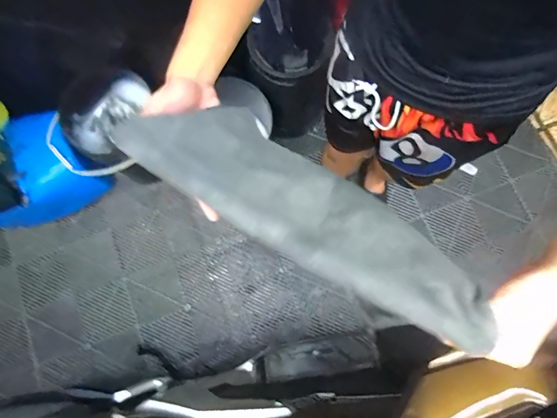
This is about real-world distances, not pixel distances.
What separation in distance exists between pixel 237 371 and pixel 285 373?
0.136 metres

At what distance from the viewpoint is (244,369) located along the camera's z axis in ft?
3.136

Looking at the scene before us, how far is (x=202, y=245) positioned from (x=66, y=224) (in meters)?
0.559

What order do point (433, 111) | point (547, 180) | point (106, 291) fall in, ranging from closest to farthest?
point (433, 111), point (106, 291), point (547, 180)

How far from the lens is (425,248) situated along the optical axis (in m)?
0.350

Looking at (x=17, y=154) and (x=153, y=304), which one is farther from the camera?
(x=153, y=304)

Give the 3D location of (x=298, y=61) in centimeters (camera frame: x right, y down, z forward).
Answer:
(5.8, -44.4, 102.5)

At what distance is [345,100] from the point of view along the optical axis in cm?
64.4

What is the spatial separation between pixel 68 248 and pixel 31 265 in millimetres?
144

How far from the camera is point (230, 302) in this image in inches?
52.32

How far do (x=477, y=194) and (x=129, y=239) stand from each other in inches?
56.07

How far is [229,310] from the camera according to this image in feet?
4.324

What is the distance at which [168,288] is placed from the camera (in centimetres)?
133.7

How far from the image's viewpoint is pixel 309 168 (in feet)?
1.312

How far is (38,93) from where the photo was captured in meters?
1.046

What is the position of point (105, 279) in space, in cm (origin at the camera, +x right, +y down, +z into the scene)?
(-67.9, 27.6, 131.0)

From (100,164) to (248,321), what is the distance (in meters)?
0.760

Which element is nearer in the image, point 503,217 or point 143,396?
point 143,396

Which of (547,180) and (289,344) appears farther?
(547,180)

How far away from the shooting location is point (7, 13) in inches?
32.46

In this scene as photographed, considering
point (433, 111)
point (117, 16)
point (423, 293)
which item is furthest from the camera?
point (117, 16)

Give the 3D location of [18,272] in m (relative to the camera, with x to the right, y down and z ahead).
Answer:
(-1.015, 0.246, 1.303)

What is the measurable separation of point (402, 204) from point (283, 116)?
0.617 meters
